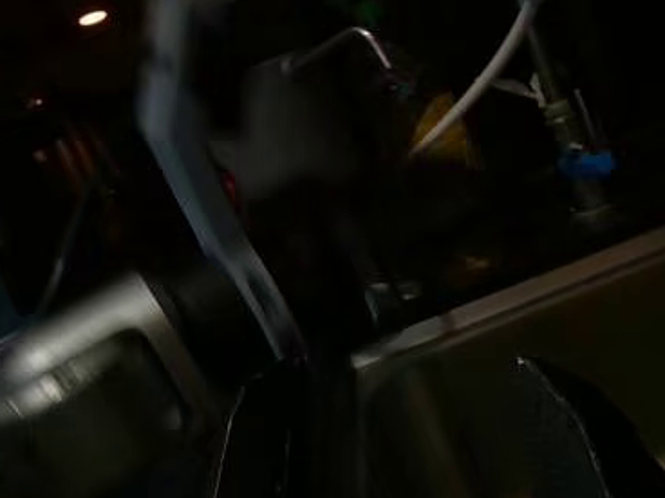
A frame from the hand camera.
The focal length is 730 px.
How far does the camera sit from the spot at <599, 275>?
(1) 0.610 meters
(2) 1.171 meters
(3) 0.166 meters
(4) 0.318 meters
1
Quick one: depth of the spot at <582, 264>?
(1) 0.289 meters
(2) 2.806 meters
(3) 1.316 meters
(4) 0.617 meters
4
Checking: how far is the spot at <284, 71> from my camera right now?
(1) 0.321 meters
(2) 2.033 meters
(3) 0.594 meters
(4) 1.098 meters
3
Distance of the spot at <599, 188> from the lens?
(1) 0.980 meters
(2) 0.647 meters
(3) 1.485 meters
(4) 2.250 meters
2
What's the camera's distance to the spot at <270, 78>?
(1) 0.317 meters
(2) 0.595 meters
2
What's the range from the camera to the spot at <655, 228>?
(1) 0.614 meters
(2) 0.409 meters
1
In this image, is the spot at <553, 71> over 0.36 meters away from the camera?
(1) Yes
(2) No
1
